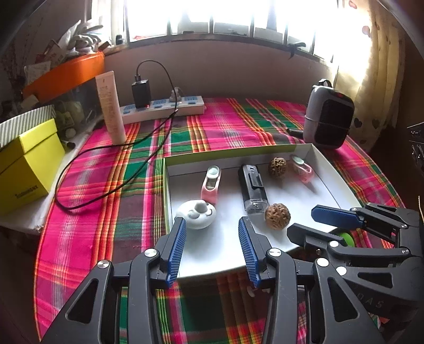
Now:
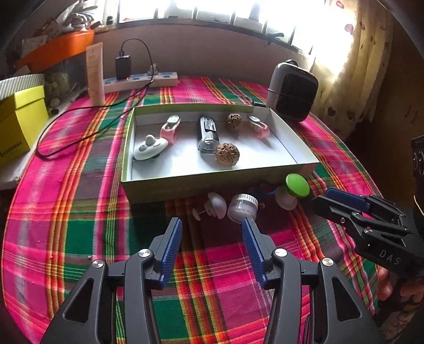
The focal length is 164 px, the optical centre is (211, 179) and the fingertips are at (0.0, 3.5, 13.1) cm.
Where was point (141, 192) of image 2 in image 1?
[195, 280]
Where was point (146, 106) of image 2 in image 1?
[178, 153]
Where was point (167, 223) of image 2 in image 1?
[221, 300]
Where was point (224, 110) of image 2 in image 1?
[266, 152]
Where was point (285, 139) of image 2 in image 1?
[328, 179]
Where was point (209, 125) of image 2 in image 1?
[255, 179]
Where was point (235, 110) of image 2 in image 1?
[278, 151]
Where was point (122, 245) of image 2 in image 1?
[176, 324]
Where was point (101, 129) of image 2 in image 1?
[127, 179]
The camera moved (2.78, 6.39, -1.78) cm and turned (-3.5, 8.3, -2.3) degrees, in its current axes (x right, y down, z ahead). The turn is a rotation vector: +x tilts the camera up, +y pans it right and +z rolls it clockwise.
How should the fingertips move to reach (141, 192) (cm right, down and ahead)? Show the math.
In image 1: (195, 280)
Lens distortion: too large to triangulate
Estimated depth: about 13.6 cm
Right of the camera: about -6.3 cm
Down from the camera: about 1.1 cm
From the fingertips = (right, down, depth) - fingertips = (-6.3, 1.1, 13.6) - (0.0, 3.5, 13.1) = (-6.3, -2.4, 0.5) cm
Between the fingers? no
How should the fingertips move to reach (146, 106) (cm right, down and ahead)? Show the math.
In image 1: (178, 153)
Lens distortion: too large to triangulate
Estimated depth: about 21.1 cm
Right of the camera: about -9.7 cm
Down from the camera: about -10.9 cm
From the fingertips = (right, down, depth) - fingertips = (-9.7, -10.9, 21.1) - (0.0, 3.5, 13.1) = (-9.7, -14.4, 8.0) cm
Between the fingers? no
